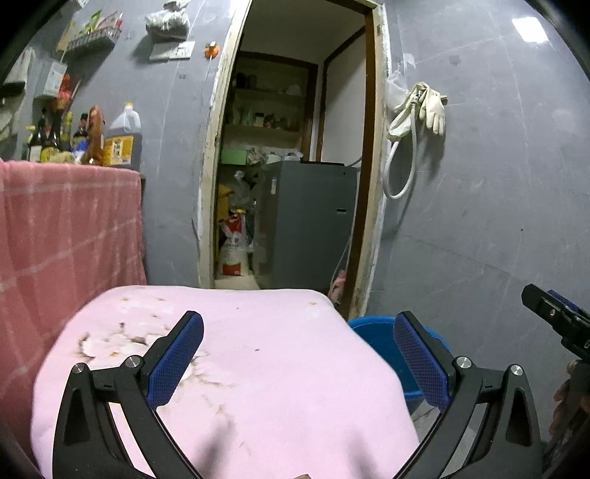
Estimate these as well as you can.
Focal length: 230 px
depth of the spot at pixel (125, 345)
roughly 206 millimetres
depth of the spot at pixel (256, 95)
roughly 1755 millimetres
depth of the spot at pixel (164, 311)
roughly 313 millimetres
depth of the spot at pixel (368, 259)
roughly 1030 millimetres
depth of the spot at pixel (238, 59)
roughly 1569 millimetres
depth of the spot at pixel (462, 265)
roughly 653 millimetres
